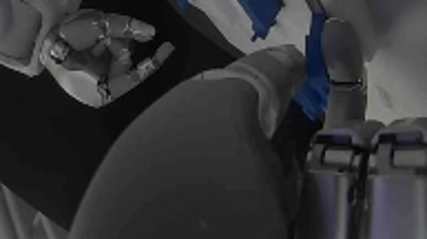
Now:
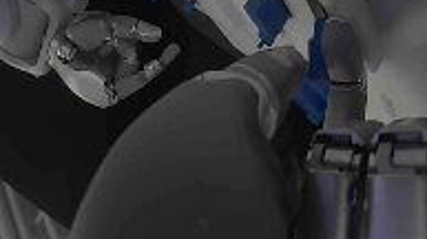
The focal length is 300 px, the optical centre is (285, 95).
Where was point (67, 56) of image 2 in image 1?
[60, 55]
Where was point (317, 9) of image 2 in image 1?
[312, 3]
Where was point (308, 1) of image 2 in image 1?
out of view
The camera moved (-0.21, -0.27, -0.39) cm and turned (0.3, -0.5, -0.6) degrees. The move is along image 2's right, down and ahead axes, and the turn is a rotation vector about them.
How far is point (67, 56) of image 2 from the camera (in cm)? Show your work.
Same point in image 1: (60, 55)
Lens distortion: too large to triangulate
Depth: about 31.4 cm
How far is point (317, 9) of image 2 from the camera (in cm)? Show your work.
Same point in image 1: (312, 3)
Lens distortion: too large to triangulate
Depth: about 12.6 cm
